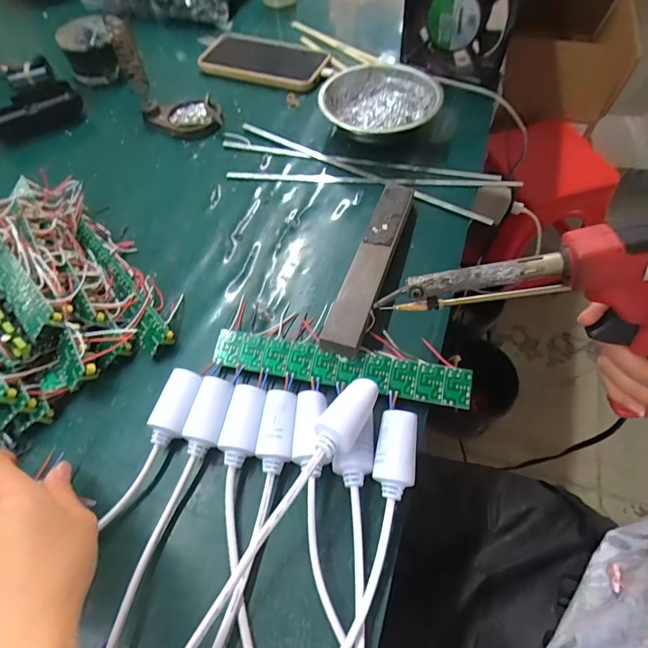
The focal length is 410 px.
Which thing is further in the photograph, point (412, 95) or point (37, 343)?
point (412, 95)

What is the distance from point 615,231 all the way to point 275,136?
1.222ft

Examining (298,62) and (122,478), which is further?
(298,62)

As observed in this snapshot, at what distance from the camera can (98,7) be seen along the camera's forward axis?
0.684 meters

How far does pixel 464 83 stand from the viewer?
486 millimetres

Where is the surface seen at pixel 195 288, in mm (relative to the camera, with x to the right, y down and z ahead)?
(-114, -32, 369)

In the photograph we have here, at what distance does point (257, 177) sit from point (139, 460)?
0.982 feet

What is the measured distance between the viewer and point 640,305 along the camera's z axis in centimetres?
22.9

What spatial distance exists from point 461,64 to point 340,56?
0.559ft

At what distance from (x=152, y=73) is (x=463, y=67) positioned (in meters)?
0.560

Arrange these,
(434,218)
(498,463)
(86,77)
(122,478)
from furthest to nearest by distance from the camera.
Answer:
1. (498,463)
2. (86,77)
3. (434,218)
4. (122,478)

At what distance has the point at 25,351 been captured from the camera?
11.63 inches

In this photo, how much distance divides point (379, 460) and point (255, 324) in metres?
0.151

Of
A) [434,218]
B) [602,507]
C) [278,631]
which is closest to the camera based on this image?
[278,631]

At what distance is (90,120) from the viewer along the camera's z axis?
0.527m

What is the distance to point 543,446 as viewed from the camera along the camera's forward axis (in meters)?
1.075

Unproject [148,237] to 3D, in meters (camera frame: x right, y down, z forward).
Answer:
(-0.171, -0.085, 0.404)

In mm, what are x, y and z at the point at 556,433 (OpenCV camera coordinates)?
(599, 282, 1067)

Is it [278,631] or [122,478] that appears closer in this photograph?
[278,631]

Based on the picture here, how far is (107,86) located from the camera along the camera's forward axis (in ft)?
1.870

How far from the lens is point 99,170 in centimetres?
46.7

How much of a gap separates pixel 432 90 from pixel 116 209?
365 mm

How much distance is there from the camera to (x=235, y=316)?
0.349 metres
